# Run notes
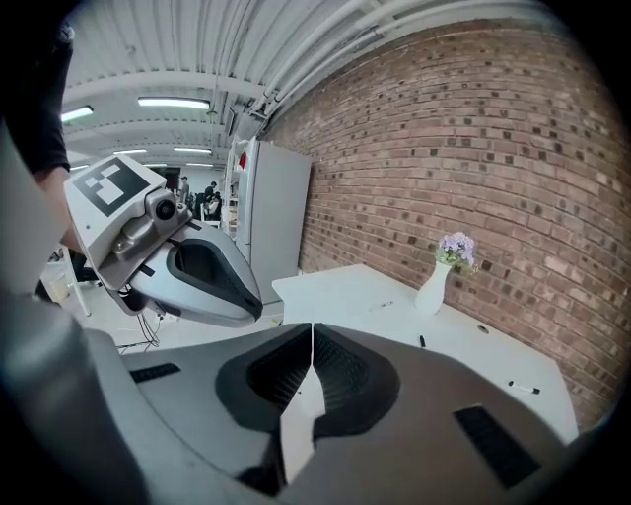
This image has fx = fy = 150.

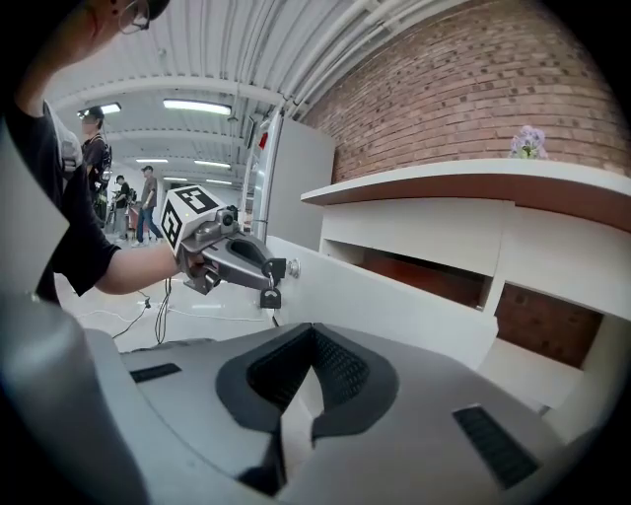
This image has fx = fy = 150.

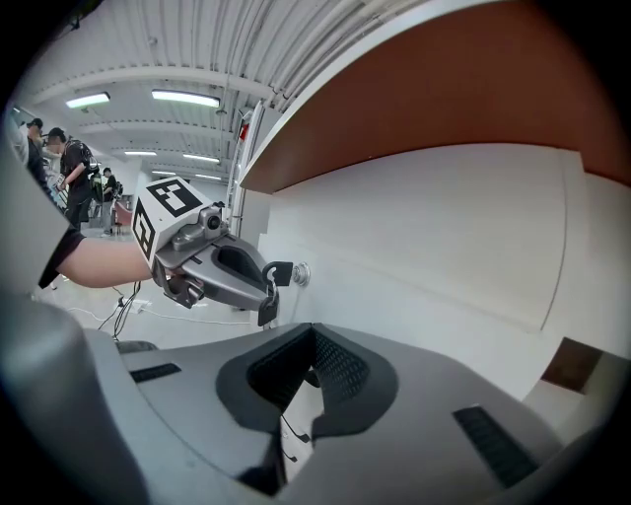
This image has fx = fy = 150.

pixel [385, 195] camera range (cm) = 8
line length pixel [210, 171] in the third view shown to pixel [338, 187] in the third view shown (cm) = 720
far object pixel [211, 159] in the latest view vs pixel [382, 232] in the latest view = pixel [211, 159] in the latest view
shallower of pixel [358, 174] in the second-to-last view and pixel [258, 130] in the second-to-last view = pixel [358, 174] in the second-to-last view
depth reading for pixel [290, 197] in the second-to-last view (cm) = 109
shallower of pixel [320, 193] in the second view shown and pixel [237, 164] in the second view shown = pixel [320, 193] in the second view shown
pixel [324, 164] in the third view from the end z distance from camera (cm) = 126
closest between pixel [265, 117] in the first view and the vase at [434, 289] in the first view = vase at [434, 289] in the first view
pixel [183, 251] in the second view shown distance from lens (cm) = 15
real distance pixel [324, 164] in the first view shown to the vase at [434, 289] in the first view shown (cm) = 129
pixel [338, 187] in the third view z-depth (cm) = 12
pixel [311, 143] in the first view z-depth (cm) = 140
